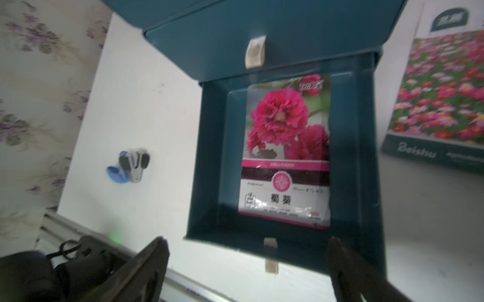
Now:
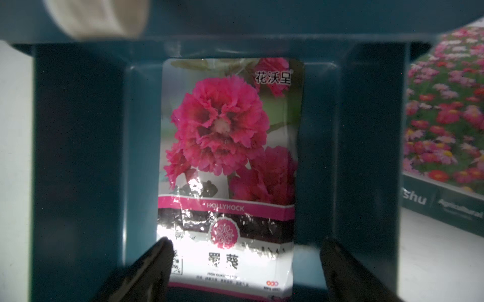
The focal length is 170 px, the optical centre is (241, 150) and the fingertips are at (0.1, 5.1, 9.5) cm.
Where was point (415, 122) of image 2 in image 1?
[420, 101]
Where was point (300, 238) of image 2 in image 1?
[334, 185]
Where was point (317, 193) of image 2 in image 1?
[345, 153]
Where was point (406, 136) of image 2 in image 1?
[413, 111]
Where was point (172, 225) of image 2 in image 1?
[249, 177]
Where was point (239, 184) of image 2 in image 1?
[291, 149]
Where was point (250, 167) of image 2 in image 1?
[298, 139]
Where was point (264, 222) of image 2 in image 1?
[308, 172]
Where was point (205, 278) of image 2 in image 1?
[269, 211]
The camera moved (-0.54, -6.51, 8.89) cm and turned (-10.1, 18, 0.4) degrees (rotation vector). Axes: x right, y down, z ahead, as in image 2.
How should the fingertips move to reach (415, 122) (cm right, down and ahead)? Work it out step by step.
Same point in image 1: (420, 101)
Lens distortion: small
Corrected for the turn = (420, 101) rotated by (10.1, -18, -0.4) degrees = (339, 81)
Shift in x = 339 - 415 = -76 px
Pixels from centre = 339 - 241 = 98 px
Depth = (focal length * move right - pixels from centre * move ahead) / shift = (170 * (-0.54) - 98 * 8.89) / (-76) = (-91.8 - 871.22) / (-76) = -963.02 / (-76) = 12.7 cm
Right of the camera ~ 13.0 cm
Down from the camera ~ -1.9 cm
From the fingertips = (right, down, depth) - fingertips = (13.0, -1.9, 12.7) - (0.1, 5.1, 9.5) = (12.9, -7.0, 3.2) cm
Between the fingers? no
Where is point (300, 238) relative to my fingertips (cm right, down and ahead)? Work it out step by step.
Same point in image 1: (334, 185)
Lens distortion: small
Corrected for the turn = (334, 185) rotated by (10.1, -18, -0.4) degrees = (272, 152)
Shift in y = 152 - 238 = -86 px
Pixels from centre = 152 - 150 = 2 px
Depth = (focal length * move down - pixels from centre * move ahead) / shift = (170 * (-6.51) - 2 * 8.89) / (-86) = (-1106.7 - 17.78) / (-86) = -1124.48 / (-86) = 13.1 cm
Right of the camera ~ 4.6 cm
Down from the camera ~ 6.4 cm
From the fingertips = (right, down, depth) - fingertips = (4.6, 6.4, 13.1) - (0.1, 5.1, 9.5) = (4.5, 1.3, 3.6) cm
Between the fingers? no
